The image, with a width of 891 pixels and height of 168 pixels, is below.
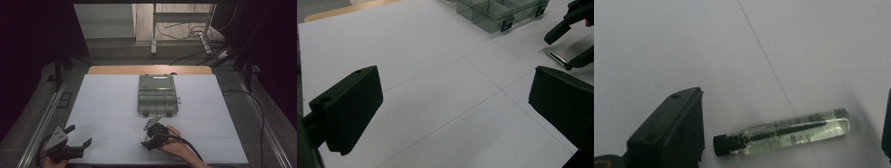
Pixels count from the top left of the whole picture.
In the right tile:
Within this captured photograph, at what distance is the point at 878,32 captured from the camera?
0.124m

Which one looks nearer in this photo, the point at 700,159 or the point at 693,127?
the point at 693,127

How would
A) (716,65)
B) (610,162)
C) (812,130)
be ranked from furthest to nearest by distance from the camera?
1. (716,65)
2. (812,130)
3. (610,162)

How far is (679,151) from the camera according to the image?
0.074 metres

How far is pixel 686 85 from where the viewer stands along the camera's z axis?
0.128 metres

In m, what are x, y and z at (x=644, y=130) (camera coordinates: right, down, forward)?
(-0.023, 0.011, 0.070)

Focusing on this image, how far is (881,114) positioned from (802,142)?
0.114 feet

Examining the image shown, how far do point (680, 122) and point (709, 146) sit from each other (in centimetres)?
4.5

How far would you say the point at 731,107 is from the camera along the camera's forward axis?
0.122 m

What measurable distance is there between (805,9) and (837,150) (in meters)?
0.065

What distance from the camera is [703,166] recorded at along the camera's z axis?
0.115 meters

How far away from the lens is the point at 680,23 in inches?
5.46

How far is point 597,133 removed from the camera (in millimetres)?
126

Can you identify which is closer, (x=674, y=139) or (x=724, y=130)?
(x=674, y=139)

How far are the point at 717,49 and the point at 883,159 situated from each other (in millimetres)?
83

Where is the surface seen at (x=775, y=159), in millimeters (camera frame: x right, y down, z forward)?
(13, 30, 113)

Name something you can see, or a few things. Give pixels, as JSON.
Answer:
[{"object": "small glass vial", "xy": [788, 130]}]

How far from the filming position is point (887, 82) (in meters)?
0.116
